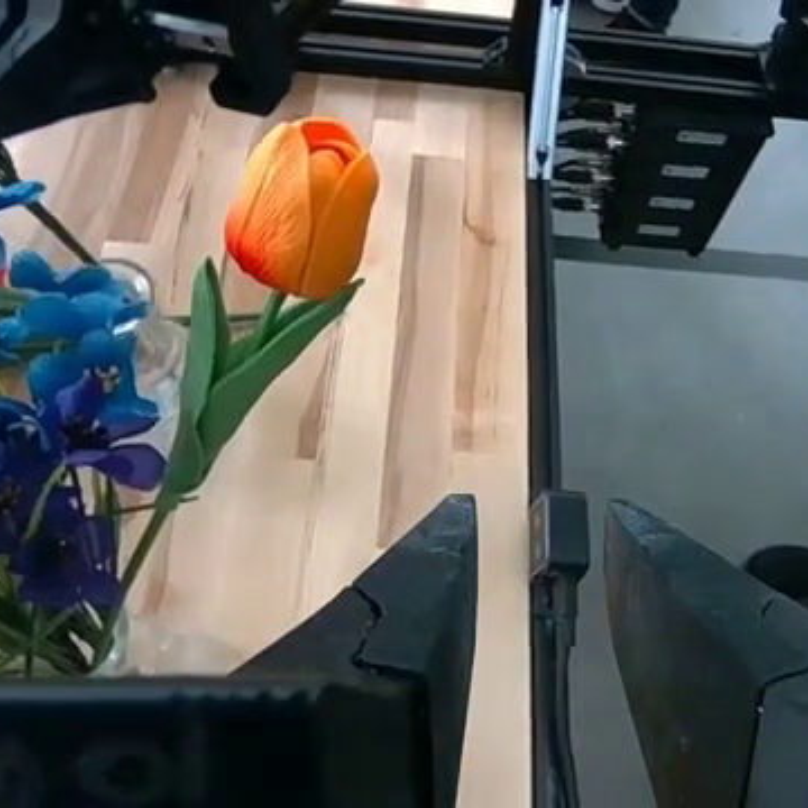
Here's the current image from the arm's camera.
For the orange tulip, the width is 30mm.
